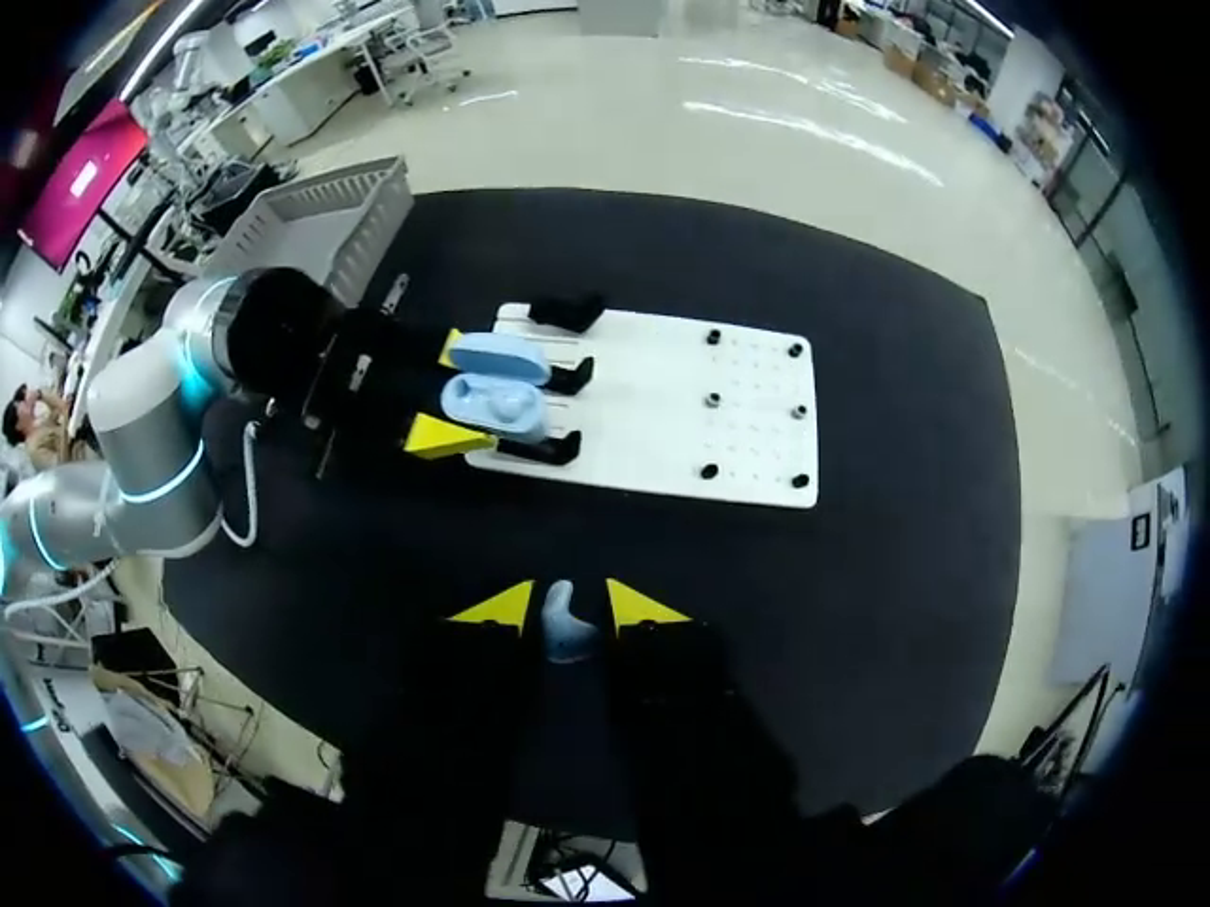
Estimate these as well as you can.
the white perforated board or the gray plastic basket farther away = The gray plastic basket
